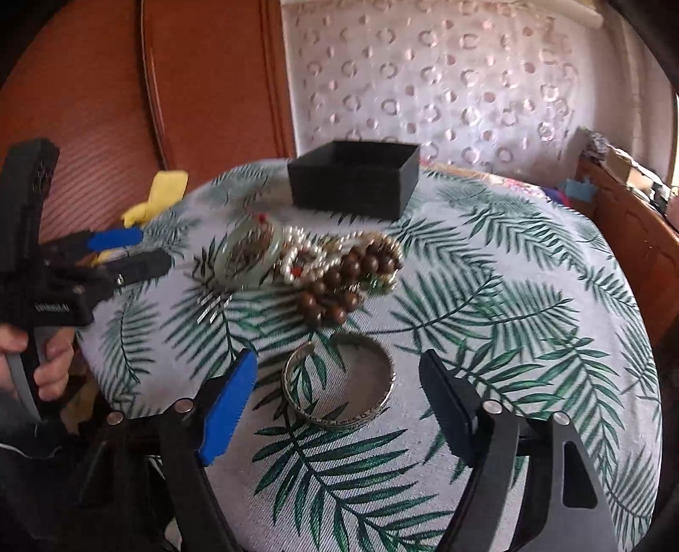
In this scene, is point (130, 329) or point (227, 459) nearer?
point (227, 459)

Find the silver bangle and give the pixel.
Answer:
(340,382)

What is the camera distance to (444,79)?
1.350 meters

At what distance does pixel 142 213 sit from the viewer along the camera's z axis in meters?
0.513

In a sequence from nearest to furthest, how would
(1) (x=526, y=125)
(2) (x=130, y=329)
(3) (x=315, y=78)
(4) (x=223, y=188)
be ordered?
(2) (x=130, y=329) < (4) (x=223, y=188) < (1) (x=526, y=125) < (3) (x=315, y=78)

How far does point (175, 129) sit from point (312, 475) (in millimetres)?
1077

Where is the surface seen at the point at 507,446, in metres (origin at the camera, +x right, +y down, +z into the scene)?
(0.046, 0.043, 0.050)

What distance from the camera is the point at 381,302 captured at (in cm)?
18.0

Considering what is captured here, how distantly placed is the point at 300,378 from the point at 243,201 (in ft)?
0.941

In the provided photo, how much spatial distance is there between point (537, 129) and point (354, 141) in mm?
1971

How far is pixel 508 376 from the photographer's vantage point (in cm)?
12.6

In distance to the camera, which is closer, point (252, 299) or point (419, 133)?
point (252, 299)

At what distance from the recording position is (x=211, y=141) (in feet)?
2.884

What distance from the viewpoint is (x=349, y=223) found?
0.865 ft

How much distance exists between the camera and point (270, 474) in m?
0.101

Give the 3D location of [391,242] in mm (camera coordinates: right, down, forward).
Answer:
(47, -39, 225)

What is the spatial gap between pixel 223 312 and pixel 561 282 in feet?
0.958

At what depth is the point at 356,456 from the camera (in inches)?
4.22
